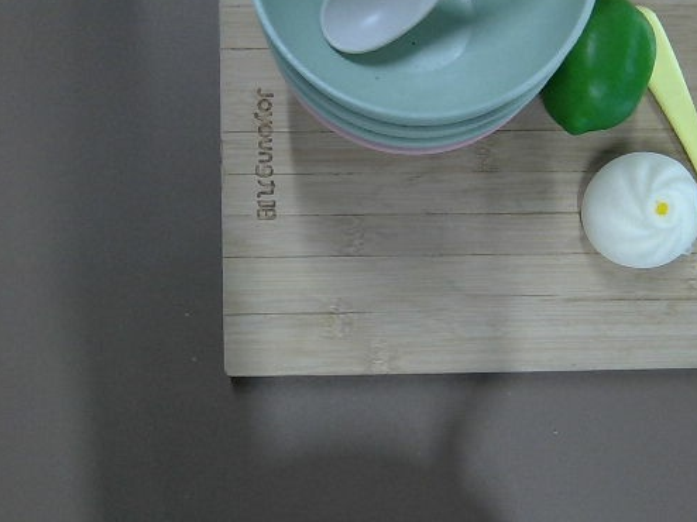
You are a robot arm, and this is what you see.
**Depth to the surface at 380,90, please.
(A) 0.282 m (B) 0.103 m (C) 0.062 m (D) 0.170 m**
(A)

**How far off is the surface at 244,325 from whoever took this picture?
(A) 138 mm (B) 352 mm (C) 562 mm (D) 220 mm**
(B)

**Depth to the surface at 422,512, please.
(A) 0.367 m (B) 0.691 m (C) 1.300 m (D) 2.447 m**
(A)

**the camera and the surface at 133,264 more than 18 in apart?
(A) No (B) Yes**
(A)

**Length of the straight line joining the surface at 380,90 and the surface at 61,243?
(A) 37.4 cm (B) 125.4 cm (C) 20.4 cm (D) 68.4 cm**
(C)

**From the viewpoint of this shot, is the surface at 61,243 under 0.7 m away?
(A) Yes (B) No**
(A)

